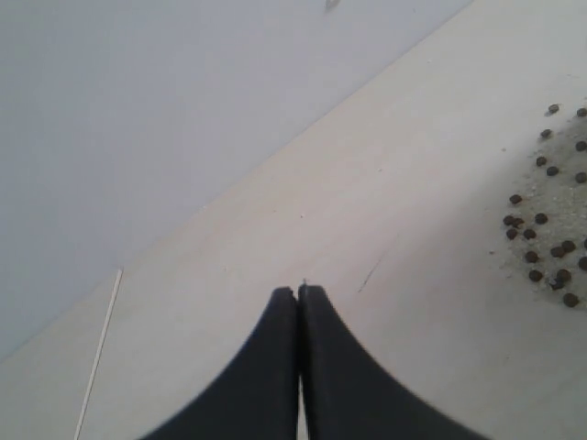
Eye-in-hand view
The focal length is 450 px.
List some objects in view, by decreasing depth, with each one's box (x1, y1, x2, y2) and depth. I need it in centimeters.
1. dark brown bead: [575, 171, 587, 183]; 32.4 cm
2. dark brown bead: [535, 213, 548, 225]; 31.9 cm
3. dark brown bead: [525, 251, 539, 263]; 30.4 cm
4. dark brown bead: [550, 247, 565, 258]; 29.5 cm
5. dark brown bead: [561, 240, 576, 253]; 29.3 cm
6. dark brown bead: [528, 270, 543, 282]; 29.1 cm
7. dark brown bead: [556, 269, 571, 283]; 28.1 cm
8. dark brown bead: [548, 279, 564, 291]; 28.0 cm
9. dark brown bead: [562, 293, 580, 308]; 26.8 cm

